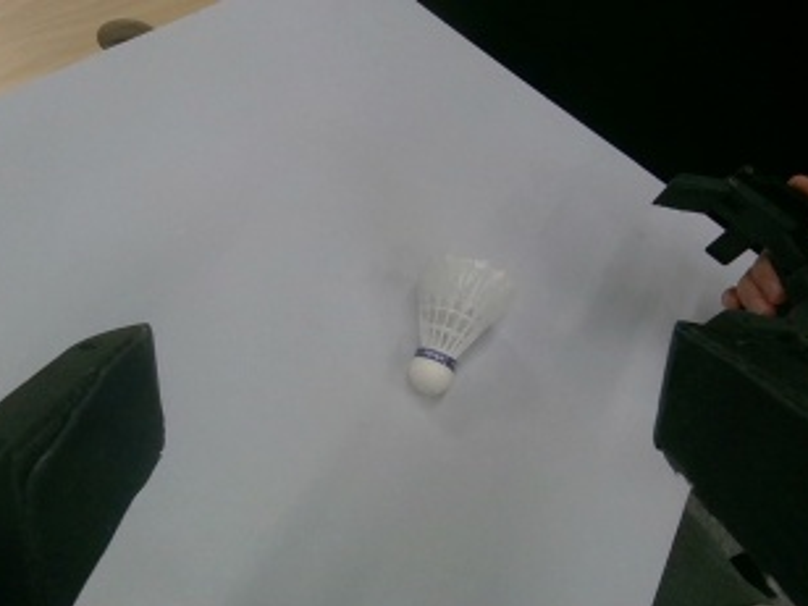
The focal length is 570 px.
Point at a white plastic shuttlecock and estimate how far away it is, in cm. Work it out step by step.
Location: (465, 292)
Edges: (412, 362), (486, 264)
Size in the image = sqrt((486 - 412)**2 + (362 - 264)**2) = 123 px
True size ~ 7.2 cm
Depth = focal length * true size / size in the image = 570 * 7.2 / 123 = 33.4 cm
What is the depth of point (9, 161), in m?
0.33
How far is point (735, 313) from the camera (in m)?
0.31
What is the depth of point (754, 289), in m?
0.37
